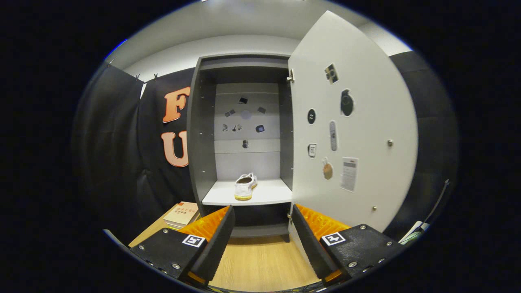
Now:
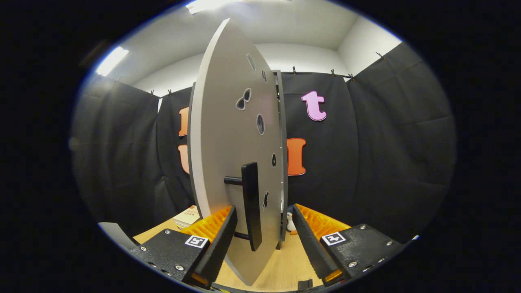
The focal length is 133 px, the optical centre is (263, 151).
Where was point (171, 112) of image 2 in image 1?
[155, 98]
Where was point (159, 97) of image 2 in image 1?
[144, 82]
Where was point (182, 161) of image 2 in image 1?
[166, 151]
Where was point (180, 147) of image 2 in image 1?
[163, 135]
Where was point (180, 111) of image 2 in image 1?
[166, 96]
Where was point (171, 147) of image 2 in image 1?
[153, 135]
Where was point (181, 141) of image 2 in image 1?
[166, 129]
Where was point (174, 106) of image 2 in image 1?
[159, 91]
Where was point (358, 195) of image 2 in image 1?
hidden
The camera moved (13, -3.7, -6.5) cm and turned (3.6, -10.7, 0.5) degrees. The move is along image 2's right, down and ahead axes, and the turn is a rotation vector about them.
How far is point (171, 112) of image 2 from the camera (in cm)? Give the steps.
Match in image 1: (155, 98)
Lens distortion: too large to triangulate
Depth by eye ≈ 106.7 cm
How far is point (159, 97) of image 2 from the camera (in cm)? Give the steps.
Match in image 1: (144, 82)
Lens distortion: too large to triangulate
Depth by eye ≈ 107.8 cm
